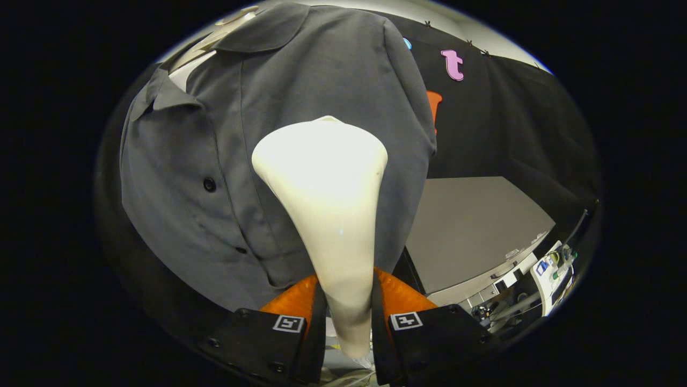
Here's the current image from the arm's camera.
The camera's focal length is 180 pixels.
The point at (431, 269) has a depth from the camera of 22.4 centimeters.
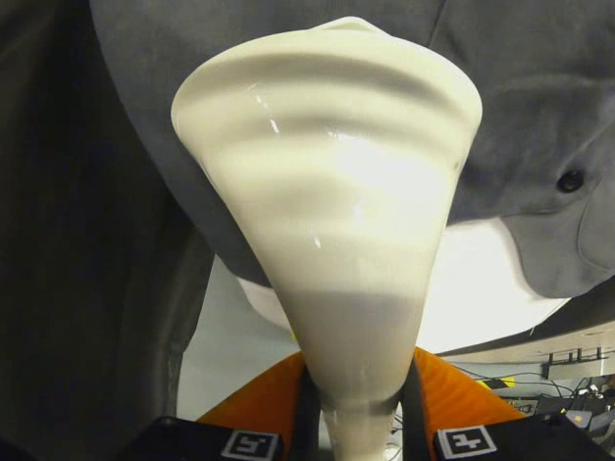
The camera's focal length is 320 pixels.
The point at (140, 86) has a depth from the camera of 10.7 centimeters.
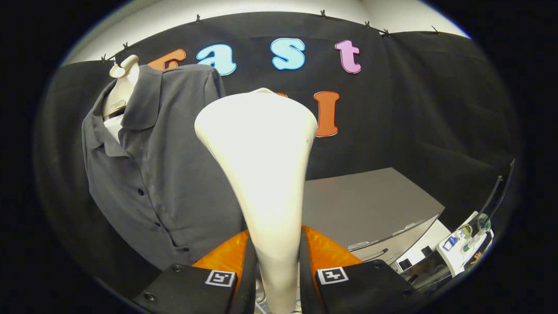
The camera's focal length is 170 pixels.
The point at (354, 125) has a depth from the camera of 107.0 centimeters.
